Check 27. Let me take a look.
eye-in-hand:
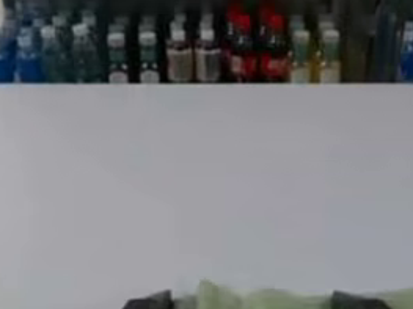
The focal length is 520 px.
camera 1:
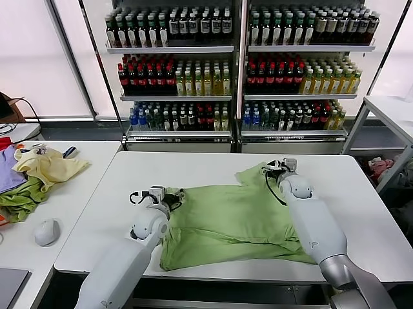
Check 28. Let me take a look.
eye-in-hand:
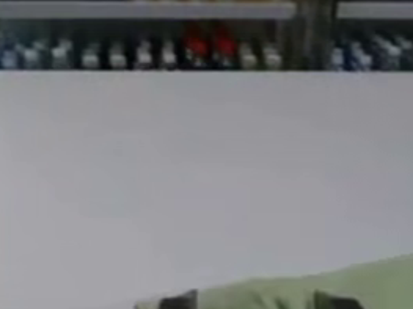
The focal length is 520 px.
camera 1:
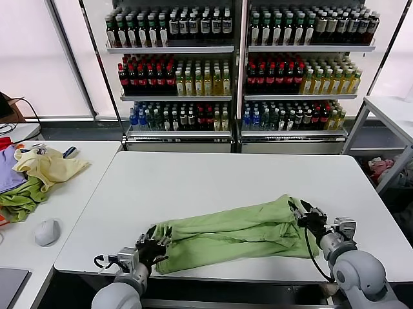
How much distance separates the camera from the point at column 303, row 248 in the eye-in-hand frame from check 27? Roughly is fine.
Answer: Roughly 10 in.
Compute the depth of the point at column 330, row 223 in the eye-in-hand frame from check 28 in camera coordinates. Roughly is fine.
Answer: I'd estimate 14 in.
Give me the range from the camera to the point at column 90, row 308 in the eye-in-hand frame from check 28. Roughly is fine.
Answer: Estimated at 11 in.
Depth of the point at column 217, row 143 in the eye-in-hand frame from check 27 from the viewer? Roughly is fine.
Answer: Roughly 14 in from the viewpoint.
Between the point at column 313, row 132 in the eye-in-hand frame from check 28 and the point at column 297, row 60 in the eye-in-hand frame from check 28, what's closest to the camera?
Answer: The point at column 313, row 132 in the eye-in-hand frame from check 28 is closest.
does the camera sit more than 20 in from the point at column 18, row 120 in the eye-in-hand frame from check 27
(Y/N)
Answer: N
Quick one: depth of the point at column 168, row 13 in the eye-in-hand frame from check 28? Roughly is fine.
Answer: Somewhere near 54 in.
